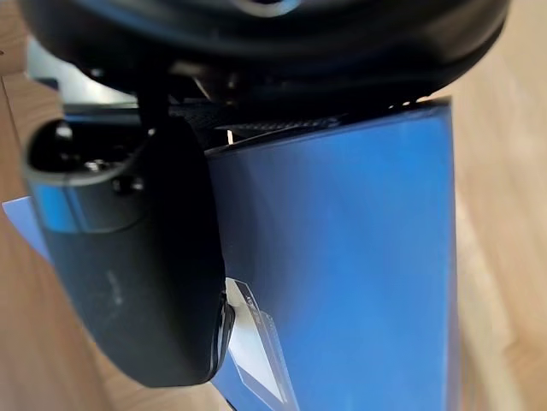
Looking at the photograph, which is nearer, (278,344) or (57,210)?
(57,210)

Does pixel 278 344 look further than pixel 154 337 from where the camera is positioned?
Yes

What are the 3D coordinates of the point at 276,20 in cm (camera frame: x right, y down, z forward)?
(0.0, -3.0, 4.1)

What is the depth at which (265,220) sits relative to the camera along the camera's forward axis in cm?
7.7

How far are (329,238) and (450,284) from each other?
3.0 centimetres

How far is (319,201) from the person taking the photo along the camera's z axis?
0.06 meters

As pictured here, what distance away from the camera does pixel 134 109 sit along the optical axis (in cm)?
5.3

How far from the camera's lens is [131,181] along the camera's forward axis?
4.7 centimetres

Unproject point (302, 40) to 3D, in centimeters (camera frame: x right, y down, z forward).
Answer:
(0.4, -2.8, 4.4)

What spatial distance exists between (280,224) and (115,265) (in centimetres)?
4.0

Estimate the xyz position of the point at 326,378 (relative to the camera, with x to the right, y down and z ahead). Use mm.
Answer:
(17, 59, 90)

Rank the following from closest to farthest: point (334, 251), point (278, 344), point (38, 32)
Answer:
point (38, 32) < point (334, 251) < point (278, 344)

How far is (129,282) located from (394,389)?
3.04 inches

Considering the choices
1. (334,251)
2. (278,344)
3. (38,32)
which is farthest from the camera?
(278,344)

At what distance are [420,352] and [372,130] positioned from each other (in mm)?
56

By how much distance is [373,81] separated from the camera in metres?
0.05

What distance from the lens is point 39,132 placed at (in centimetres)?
5.3

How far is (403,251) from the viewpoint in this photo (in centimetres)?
6.1

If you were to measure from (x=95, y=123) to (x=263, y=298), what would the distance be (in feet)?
0.23

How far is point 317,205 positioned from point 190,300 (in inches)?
1.51

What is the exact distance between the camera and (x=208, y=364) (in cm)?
7.2

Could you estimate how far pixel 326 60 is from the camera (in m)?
0.05
